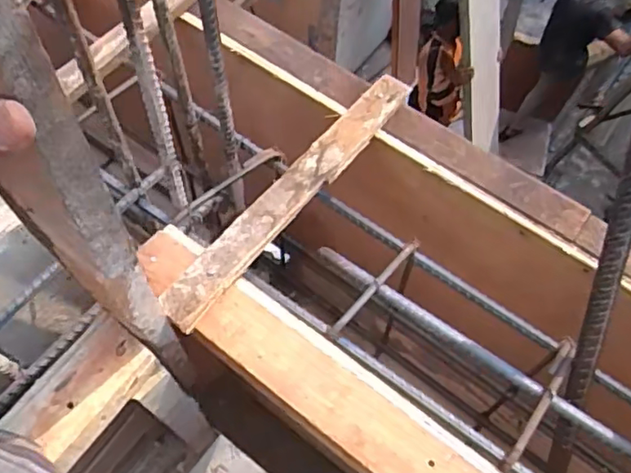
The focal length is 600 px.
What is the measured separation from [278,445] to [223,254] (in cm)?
39.3

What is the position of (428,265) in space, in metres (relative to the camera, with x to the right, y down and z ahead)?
(0.112, 0.029, 0.594)

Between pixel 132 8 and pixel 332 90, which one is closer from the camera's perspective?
pixel 132 8

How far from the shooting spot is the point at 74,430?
1.498ft

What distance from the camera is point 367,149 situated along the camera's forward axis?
2.020ft

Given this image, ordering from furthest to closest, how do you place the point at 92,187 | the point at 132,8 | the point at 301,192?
the point at 301,192, the point at 132,8, the point at 92,187

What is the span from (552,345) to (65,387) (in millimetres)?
428

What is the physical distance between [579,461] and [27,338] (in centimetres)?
63.5

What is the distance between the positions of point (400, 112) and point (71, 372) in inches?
15.24

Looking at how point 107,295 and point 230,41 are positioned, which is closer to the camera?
point 107,295

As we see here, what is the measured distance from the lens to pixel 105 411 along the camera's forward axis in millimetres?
476

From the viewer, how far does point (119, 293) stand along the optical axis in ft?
1.271

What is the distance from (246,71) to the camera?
0.671 meters

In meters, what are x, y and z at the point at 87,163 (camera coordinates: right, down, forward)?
(-0.106, -0.034, 0.279)

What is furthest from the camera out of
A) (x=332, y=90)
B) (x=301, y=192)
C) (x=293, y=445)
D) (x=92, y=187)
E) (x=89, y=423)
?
(x=293, y=445)

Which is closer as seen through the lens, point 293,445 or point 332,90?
point 332,90

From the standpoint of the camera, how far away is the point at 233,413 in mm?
807

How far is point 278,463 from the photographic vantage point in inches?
31.30

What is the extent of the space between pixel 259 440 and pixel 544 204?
0.484m

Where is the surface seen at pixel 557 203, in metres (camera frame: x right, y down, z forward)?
(0.230, -0.031, 0.567)

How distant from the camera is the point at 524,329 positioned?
56.4 centimetres

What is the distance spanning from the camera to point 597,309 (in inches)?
19.46

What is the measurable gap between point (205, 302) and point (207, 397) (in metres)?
0.356
